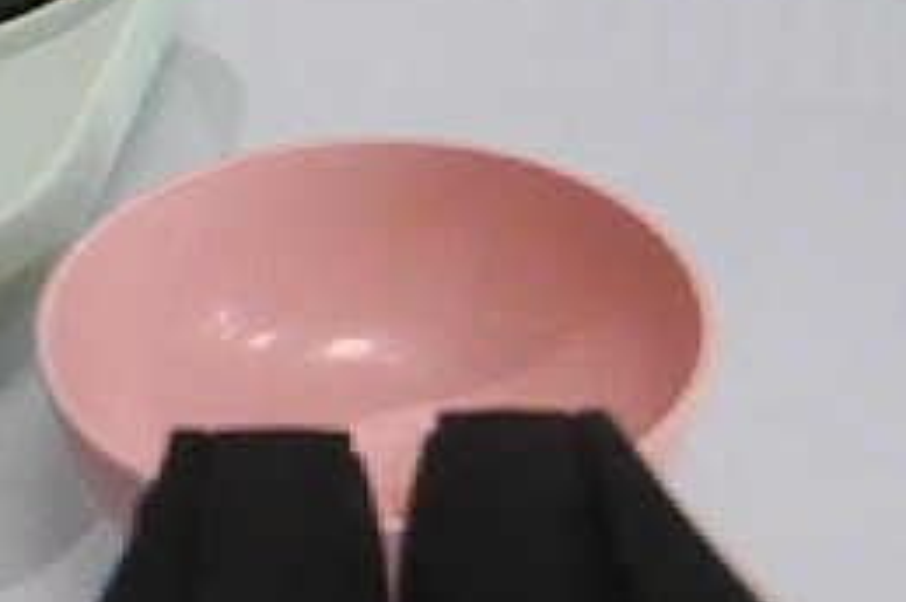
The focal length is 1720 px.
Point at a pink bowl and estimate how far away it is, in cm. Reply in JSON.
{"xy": [355, 288], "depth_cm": 39.6}
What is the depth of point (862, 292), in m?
0.443
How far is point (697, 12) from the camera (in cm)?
59.6
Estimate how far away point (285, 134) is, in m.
0.523
